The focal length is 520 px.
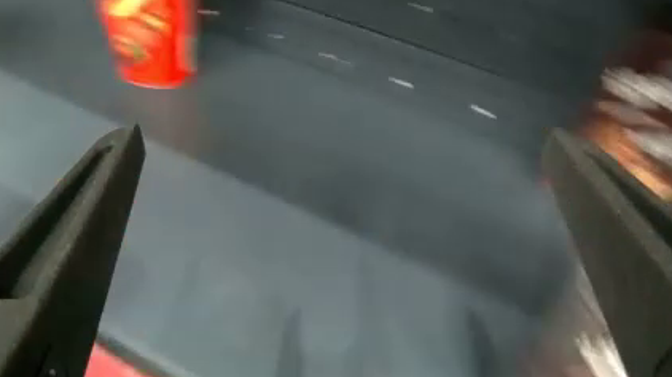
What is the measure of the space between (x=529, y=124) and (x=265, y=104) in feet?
0.721

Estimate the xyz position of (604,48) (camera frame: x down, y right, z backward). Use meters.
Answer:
(-0.106, 0.202, -0.395)

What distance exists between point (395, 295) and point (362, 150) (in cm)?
12.4

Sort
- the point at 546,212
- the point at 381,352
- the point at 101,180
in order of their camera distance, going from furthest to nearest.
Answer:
the point at 546,212, the point at 381,352, the point at 101,180

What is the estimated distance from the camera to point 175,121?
1.356 feet

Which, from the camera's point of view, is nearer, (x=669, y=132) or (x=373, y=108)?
(x=669, y=132)

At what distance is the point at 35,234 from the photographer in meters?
0.084

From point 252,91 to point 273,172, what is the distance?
0.296 feet

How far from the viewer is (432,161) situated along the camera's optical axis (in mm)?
410

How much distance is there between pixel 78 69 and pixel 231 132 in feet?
0.518

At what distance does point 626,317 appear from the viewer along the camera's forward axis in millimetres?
97

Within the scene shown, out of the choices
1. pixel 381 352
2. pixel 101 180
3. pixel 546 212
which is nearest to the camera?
pixel 101 180

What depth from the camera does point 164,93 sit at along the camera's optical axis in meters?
0.432

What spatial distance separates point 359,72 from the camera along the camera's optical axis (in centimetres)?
46.2

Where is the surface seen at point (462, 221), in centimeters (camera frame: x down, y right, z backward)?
(2.3, 8.9, -37.6)

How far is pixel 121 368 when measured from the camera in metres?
0.291

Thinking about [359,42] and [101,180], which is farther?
[359,42]

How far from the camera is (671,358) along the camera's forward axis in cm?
8.5

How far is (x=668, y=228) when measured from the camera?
0.095 meters

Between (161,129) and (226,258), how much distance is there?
0.435 feet

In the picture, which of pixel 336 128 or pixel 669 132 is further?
pixel 336 128

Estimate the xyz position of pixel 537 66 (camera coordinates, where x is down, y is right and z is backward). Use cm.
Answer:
(-10.1, 16.5, -42.8)

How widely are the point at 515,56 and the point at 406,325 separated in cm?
24.3
